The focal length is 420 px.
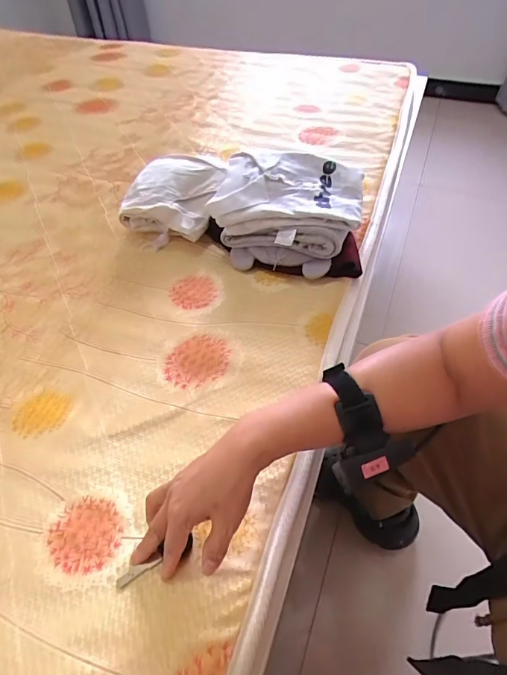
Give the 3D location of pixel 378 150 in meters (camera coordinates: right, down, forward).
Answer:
(0.254, -0.380, 0.848)

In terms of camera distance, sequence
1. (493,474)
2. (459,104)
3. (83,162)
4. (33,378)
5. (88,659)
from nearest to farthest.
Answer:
(88,659), (493,474), (33,378), (83,162), (459,104)

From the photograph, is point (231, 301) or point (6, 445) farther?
point (231, 301)

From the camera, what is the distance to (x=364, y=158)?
0.841 m

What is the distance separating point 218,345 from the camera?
0.555 metres

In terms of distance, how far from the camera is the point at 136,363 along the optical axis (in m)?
0.551

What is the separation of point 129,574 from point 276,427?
0.198 metres

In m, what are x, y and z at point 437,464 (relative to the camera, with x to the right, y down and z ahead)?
(0.202, 0.140, 0.457)

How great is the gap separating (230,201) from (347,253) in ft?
0.617

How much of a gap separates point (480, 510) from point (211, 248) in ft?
1.703

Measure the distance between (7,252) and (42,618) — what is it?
56.3cm

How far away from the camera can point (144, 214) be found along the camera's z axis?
0.666 m

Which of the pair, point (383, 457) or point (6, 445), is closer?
point (383, 457)

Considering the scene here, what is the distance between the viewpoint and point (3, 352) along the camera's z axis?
1.838 feet

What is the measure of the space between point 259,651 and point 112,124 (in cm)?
105.4

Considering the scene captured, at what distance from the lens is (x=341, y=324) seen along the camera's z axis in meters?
0.566

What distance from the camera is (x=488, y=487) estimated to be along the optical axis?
0.413m

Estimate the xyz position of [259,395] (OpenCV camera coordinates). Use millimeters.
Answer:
(8, 70, 500)

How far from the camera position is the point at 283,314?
0.582m

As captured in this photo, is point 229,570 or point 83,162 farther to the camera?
point 83,162

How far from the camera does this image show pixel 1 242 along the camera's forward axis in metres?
0.717

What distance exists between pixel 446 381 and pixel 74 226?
65.7cm

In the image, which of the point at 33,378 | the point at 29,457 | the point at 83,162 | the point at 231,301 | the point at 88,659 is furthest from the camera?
the point at 83,162
